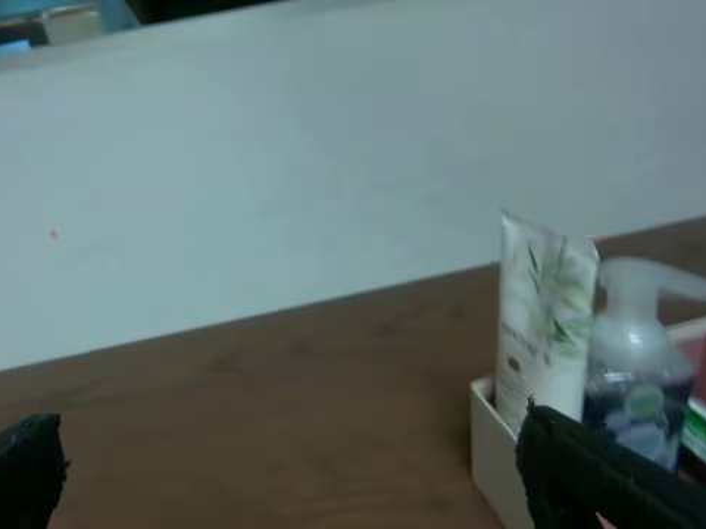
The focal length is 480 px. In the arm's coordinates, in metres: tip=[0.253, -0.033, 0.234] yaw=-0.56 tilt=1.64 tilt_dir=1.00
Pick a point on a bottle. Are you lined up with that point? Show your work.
Bottle: at (642, 373)
Where the gripper would land, going straight down: below the picture
Offset right in the picture ≈ 0.204 m
Offset up in the picture ≈ 0.169 m
Picture right, in the arm's axes = (cos(yaw), sin(yaw)) = (cos(-0.56), sin(-0.56)) = (0.847, -0.531)
Picture up, in the arm's axes = (-sin(yaw), cos(yaw)) = (0.531, 0.847)
Move = offset right × picture right + offset up × picture up = 0.204 × (0.847, -0.531) + 0.169 × (0.531, 0.847) = (0.263, 0.035) m
Target = tip + move = (0.253, -0.033) + (0.263, 0.035) = (0.516, 0.002) m
Distance to move = √(0.263² + 0.035²) = 0.265 m
Lined up (within 0.02 m)? 0.265 ≥ 0.02, so no
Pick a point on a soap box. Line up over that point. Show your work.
Soap box: at (705, 337)
Where the gripper would land, going straight down: below the picture
Offset right in the picture ≈ 0.288 m
Offset up in the picture ≈ 0.224 m
Picture right, in the arm's axes = (cos(yaw), sin(yaw)) = (cos(-0.56), sin(-0.56)) = (0.847, -0.531)
Picture up, in the arm's axes = (-sin(yaw), cos(yaw)) = (0.531, 0.847)
Move = offset right × picture right + offset up × picture up = 0.288 × (0.847, -0.531) + 0.224 × (0.531, 0.847) = (0.363, 0.037) m
Target = tip + move = (0.253, -0.033) + (0.363, 0.037) = (0.616, 0.004) m
Distance to move = √(0.363² + 0.037²) = 0.365 m
Lined up before the move (within 0.02 m)? 0.365 ≥ 0.02, so no
